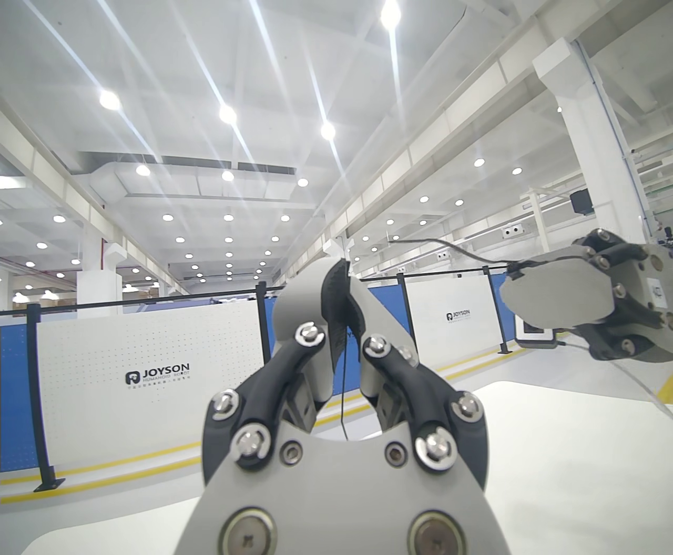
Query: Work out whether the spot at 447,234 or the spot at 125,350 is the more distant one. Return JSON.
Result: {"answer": "spot at 447,234"}
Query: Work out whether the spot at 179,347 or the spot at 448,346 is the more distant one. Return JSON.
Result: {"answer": "spot at 448,346"}
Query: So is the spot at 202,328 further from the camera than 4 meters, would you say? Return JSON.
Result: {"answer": false}
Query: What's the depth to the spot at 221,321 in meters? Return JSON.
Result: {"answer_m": 1.88}
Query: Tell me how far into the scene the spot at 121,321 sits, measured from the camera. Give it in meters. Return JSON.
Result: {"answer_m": 1.68}
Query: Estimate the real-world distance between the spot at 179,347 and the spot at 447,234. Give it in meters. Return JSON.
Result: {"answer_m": 6.83}
